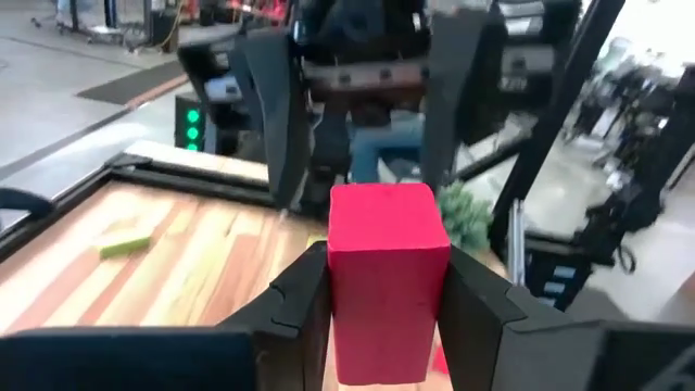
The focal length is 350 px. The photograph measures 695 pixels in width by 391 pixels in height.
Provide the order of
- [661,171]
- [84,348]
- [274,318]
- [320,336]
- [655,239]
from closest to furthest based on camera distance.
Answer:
[84,348], [274,318], [320,336], [661,171], [655,239]

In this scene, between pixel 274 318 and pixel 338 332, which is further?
pixel 338 332

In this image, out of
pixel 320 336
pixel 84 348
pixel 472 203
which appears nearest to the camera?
pixel 84 348

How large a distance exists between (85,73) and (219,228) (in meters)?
4.483

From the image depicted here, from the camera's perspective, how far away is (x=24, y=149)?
2.293m

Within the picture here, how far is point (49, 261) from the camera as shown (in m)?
0.431

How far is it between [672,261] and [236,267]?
383.0 cm

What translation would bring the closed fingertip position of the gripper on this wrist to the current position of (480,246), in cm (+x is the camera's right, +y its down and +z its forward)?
(19.0, 5.3, 42.8)

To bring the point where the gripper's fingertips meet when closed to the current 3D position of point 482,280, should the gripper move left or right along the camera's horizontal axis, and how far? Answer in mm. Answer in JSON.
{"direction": "right", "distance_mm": 20}

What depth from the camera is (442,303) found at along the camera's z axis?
0.295 ft

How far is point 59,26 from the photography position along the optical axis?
5.024 metres

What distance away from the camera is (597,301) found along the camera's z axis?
221.2 cm

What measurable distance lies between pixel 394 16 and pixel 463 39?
0.034 meters

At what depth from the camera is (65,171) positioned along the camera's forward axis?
7.177ft

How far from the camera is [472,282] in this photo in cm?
7.8

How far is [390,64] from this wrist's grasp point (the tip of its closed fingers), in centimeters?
10.8

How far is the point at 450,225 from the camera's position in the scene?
1.704ft

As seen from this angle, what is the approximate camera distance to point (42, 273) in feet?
1.353

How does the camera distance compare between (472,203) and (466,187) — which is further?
(466,187)

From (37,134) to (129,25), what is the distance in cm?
327.7

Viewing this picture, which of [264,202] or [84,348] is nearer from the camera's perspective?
[84,348]

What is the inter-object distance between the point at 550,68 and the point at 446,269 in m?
0.145

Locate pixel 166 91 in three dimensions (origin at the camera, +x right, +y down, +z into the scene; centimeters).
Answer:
(-207.6, -121.4, 396.0)

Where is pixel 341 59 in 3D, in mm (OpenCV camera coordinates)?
(-4, -70, 177)

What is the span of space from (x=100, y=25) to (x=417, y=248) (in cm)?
638.2

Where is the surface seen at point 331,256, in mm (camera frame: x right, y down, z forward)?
(-4, 14, 84)

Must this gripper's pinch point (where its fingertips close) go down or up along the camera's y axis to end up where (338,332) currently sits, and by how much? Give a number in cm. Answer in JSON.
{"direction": "down", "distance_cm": 1.8}
